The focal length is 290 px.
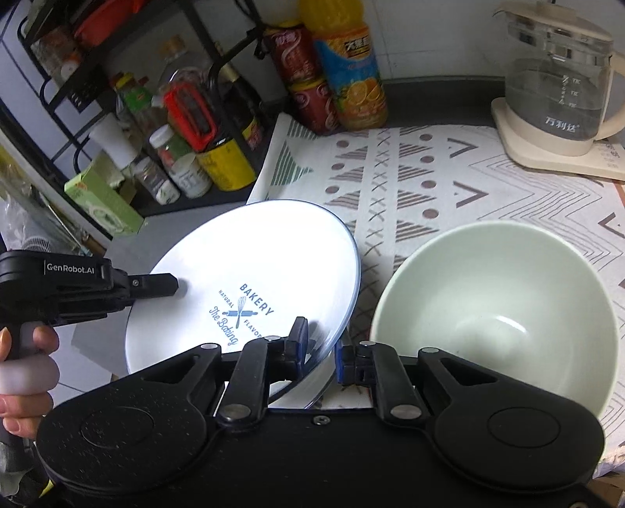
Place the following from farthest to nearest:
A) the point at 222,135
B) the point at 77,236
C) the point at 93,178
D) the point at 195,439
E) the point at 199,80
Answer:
the point at 77,236
the point at 93,178
the point at 222,135
the point at 199,80
the point at 195,439

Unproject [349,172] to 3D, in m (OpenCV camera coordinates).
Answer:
(0.036, -0.115, 0.377)

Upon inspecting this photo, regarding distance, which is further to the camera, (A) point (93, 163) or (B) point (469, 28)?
(A) point (93, 163)

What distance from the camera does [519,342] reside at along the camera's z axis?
0.175 meters

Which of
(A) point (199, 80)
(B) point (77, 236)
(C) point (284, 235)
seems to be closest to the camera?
(C) point (284, 235)

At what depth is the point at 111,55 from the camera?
375 millimetres

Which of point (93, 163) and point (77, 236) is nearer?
point (93, 163)

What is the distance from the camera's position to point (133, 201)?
51.0 centimetres

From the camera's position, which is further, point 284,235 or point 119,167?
point 119,167

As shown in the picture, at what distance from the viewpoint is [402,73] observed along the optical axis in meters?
0.398

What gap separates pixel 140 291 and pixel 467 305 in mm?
230

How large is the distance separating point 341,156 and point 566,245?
1.066 feet

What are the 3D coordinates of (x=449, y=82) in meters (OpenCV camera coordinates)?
(0.206, -0.284, 0.376)

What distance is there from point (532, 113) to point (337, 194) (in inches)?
10.78

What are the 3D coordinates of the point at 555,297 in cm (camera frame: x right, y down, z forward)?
(15.7, 2.6, 14.8)

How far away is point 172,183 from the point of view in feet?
1.545

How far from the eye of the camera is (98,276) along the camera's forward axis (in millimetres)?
134

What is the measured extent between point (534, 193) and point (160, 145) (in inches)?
20.21

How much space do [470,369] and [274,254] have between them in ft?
0.481

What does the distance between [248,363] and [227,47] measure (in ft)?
1.660

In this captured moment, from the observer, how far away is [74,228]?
1056mm

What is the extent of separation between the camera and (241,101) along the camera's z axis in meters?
0.333

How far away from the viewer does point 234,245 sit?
204 mm
